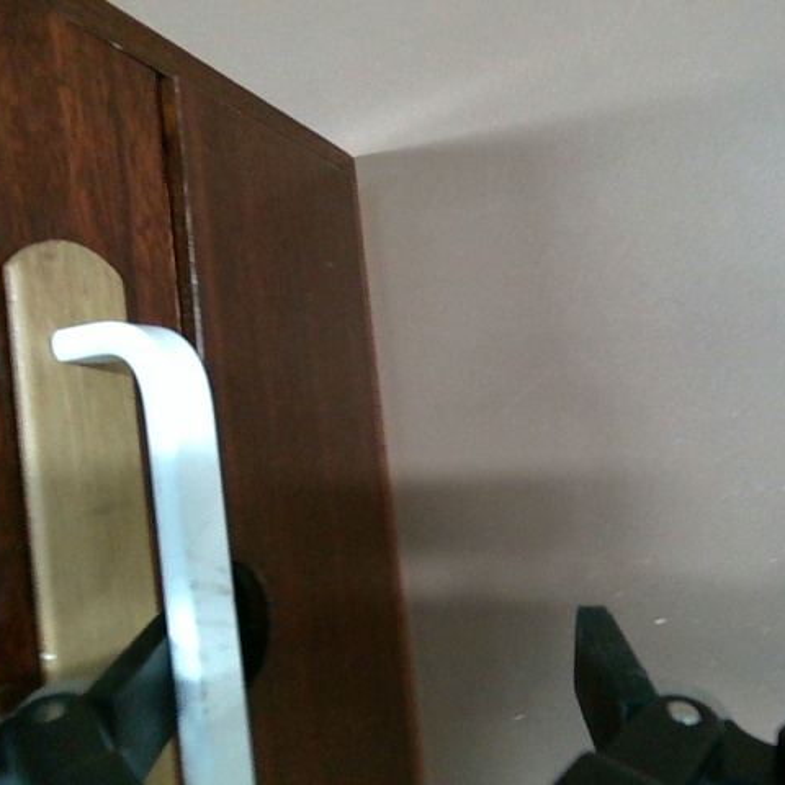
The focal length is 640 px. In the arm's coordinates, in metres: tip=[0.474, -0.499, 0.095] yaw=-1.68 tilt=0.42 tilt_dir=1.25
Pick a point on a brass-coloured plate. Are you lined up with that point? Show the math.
Brass-coloured plate: pixel (72, 493)
Where the gripper would land: (508, 547)
Error right in the image ~ -0.052 m
Error up in the image ~ 0.043 m
Image right, in the arm's axes = (cos(yaw), sin(yaw)) = (cos(-1.68), sin(-1.68)) = (-0.109, -0.994)
Image up, in the arm's axes = (-sin(yaw), cos(yaw)) = (0.994, -0.109)
Move = error right * image right + error up * image up = -0.052 * (-0.109, -0.994) + 0.043 * (0.994, -0.109) = (0.048, 0.047) m
New position = tip + move = (0.474, -0.499) + (0.048, 0.047) = (0.522, -0.452) m
Distance to move = sqrt(0.048**2 + 0.047**2) = 0.067 m
Lined up (within 0.02 m)? 0.067 >= 0.02, so no
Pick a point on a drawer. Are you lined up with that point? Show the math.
Drawer: pixel (0, 247)
Where the gripper would land: (508, 547)
Error right in the image ~ -0.061 m
Error up in the image ~ 0.096 m
Image right, in the arm's axes = (cos(yaw), sin(yaw)) = (cos(-1.68), sin(-1.68)) = (-0.109, -0.994)
Image up, in the arm's axes = (-sin(yaw), cos(yaw)) = (0.994, -0.109)
Move = error right * image right + error up * image up = -0.061 * (-0.109, -0.994) + 0.096 * (0.994, -0.109) = (0.102, 0.050) m
New position = tip + move = (0.474, -0.499) + (0.102, 0.050) = (0.576, -0.449) m
Distance to move = sqrt(0.102**2 + 0.050**2) = 0.114 m
Lined up (within 0.02 m)? 0.114 >= 0.02, so no
